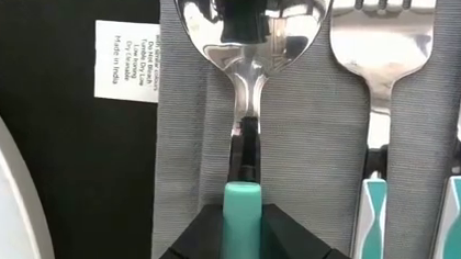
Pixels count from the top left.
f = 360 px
How far is it, along the gripper's heading, from the fingertips to the grey napkin at (x=304, y=132) (centimetres)?
1.0 centimeters.

How far is it, along the gripper's heading, from the fingertips to the teal-handled spoon at (x=244, y=33) (centimetres)?
0.8 centimeters.

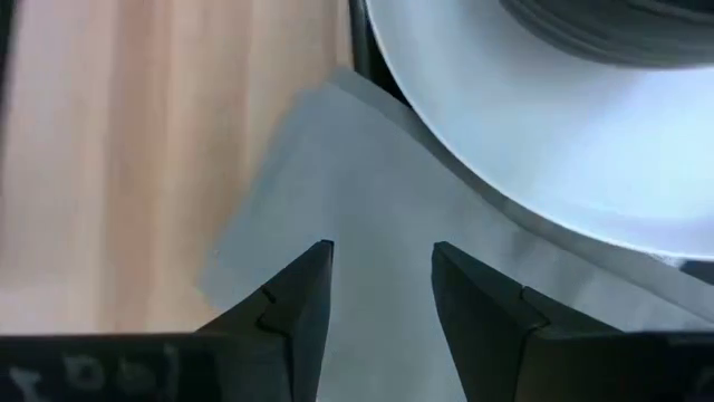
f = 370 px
How far is it, along the gripper's heading, from the fingertips to the grey folded napkin at (x=368, y=178)?
[1] 14.4 centimeters
[2] 7.1 centimeters
[3] 3.6 centimeters
[2] 7.1 centimeters

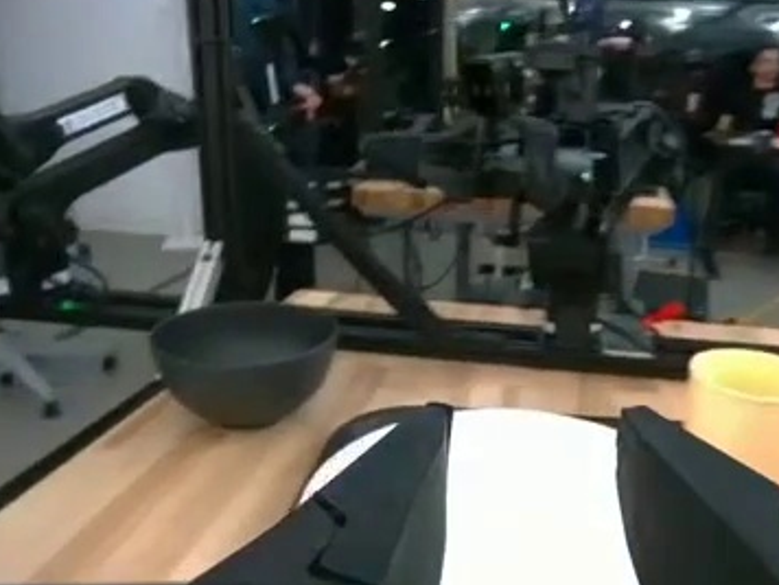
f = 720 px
How far is it, along the gripper's heading, from the fingertips to the white plate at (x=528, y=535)?
[1] 16.8 centimeters
[2] 10.0 centimeters
[3] 28.3 centimeters
[3] 28.3 centimeters

